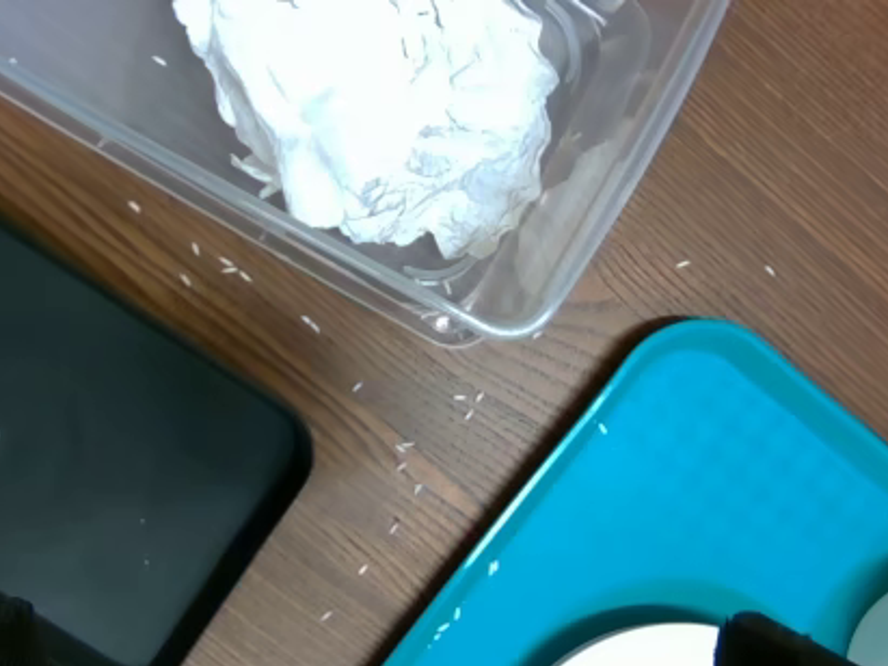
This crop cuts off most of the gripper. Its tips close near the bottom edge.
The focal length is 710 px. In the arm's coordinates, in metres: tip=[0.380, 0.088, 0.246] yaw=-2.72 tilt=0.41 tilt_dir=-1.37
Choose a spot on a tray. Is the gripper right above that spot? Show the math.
Tray: at (718, 500)
Going straight down, the gripper lands at: (329, 430)
Offset right in the image ≈ 0.200 m
Offset up in the image ≈ -0.036 m
Image right, in the arm's axes = (cos(yaw), sin(yaw)) = (cos(-2.72), sin(-2.72)) = (-0.912, -0.409)
Image up, in the arm's axes = (-sin(yaw), cos(yaw)) = (0.409, -0.912)
Move = offset right · image right + offset up · image up = 0.200 · (-0.912, -0.409) + (-0.036) · (0.409, -0.912) = (-0.197, -0.049) m
Target = tip + move = (0.380, 0.088) + (-0.197, -0.049) = (0.183, 0.039) m
Distance to move = √((-0.197)² + (-0.049)²) = 0.203 m
Lined up (within 0.02 m)? 0.203 ≥ 0.02, so no
